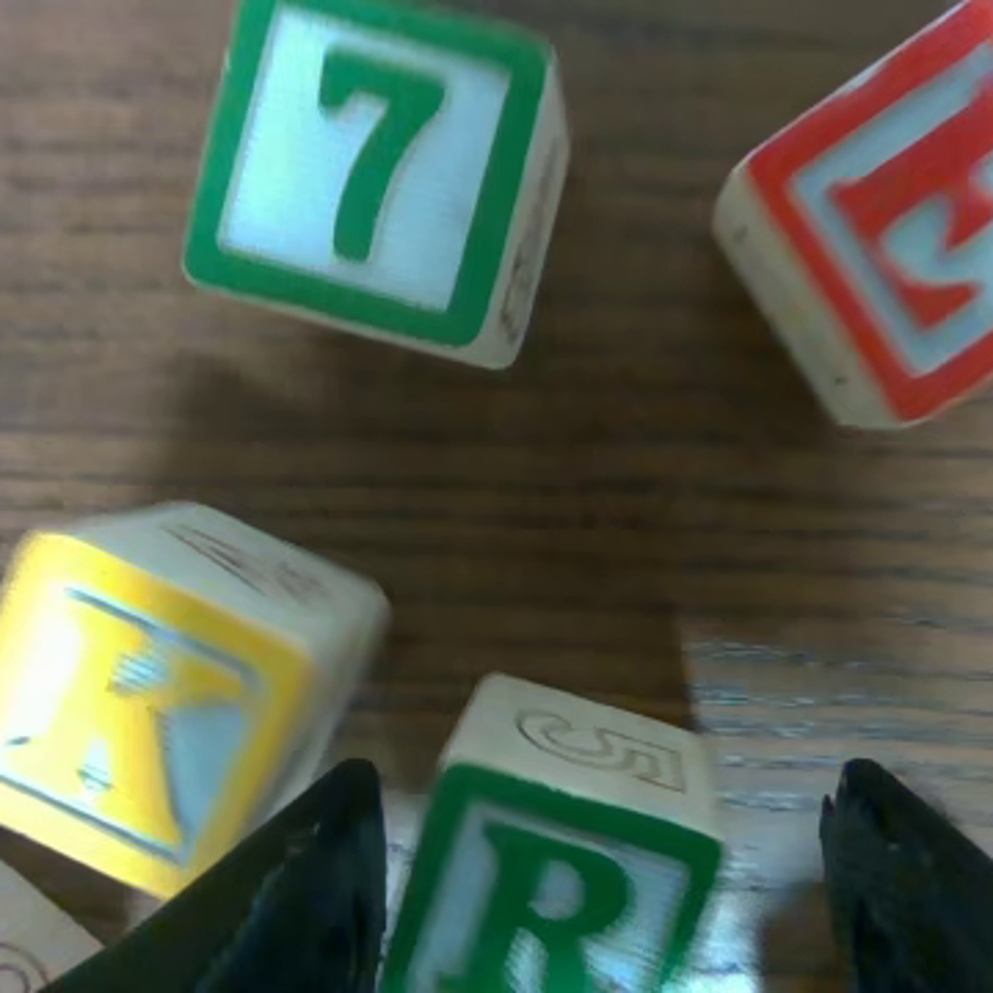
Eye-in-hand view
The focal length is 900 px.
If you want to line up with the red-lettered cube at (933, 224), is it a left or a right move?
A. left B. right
B. right
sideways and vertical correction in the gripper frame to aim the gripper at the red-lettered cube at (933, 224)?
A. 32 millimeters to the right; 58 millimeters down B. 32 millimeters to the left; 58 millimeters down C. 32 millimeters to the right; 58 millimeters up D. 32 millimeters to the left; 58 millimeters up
C. 32 millimeters to the right; 58 millimeters up
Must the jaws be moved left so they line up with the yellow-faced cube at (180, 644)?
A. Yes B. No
A. Yes
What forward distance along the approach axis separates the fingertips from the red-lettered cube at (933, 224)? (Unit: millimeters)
15 millimeters.
